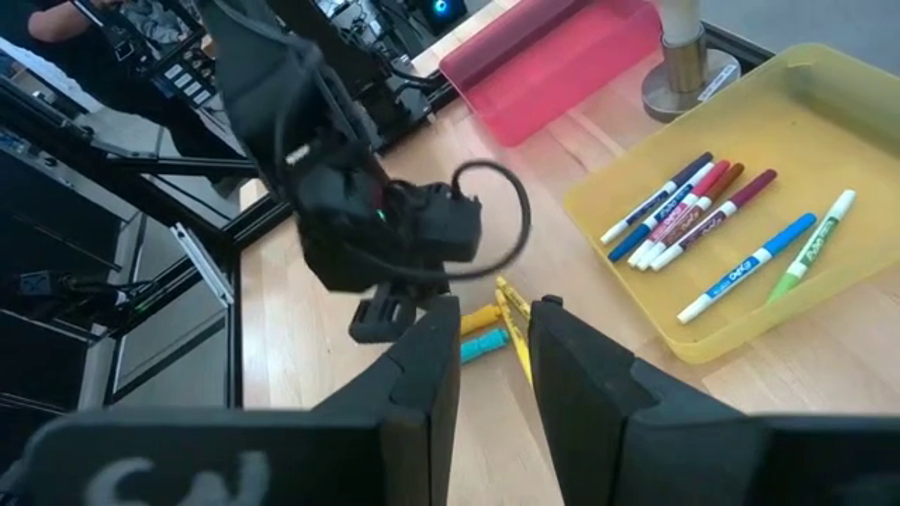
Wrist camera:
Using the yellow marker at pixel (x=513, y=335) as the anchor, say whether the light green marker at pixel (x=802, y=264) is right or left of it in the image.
right
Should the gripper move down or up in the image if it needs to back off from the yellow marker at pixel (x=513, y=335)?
up
